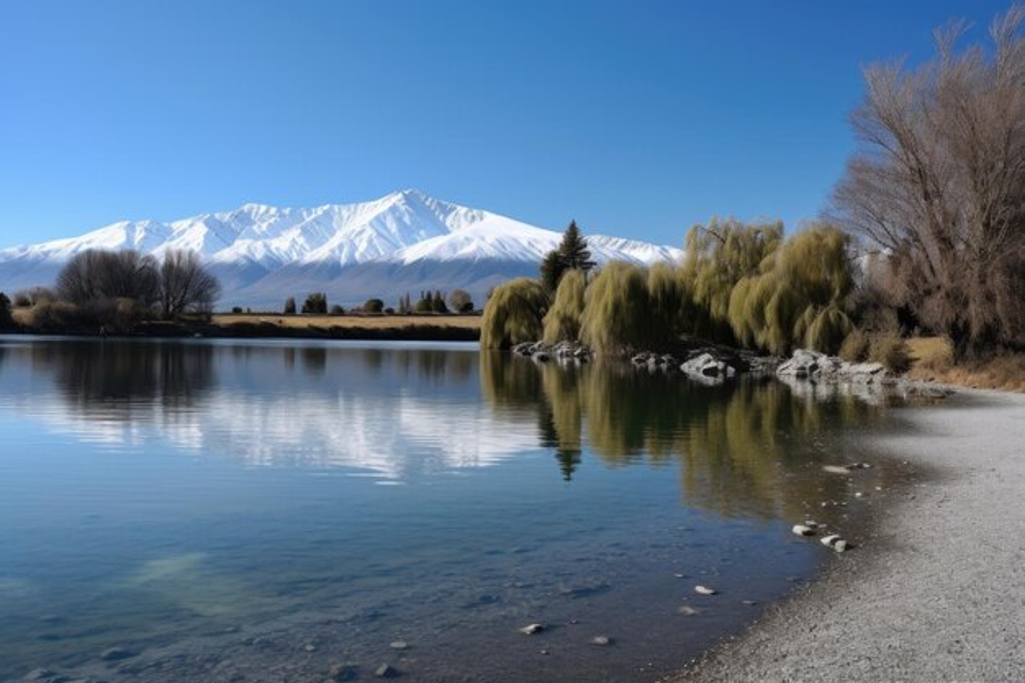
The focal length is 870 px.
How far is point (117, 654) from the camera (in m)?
6.387
